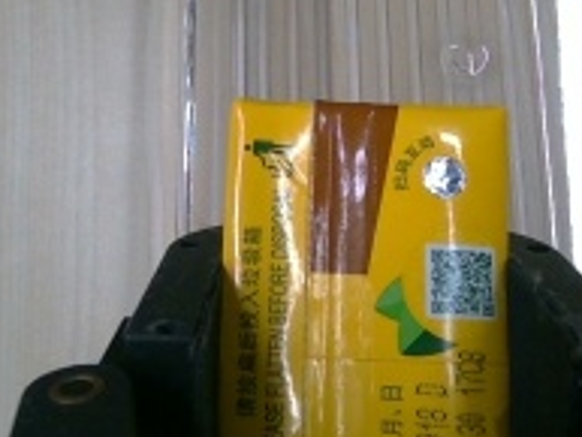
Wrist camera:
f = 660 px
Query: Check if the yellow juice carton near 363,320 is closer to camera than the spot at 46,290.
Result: yes
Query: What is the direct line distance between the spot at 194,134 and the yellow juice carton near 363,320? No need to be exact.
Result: It's about 6 inches.
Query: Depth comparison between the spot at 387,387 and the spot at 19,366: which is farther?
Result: The spot at 19,366, by depth.
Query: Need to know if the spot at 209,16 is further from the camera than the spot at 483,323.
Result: yes
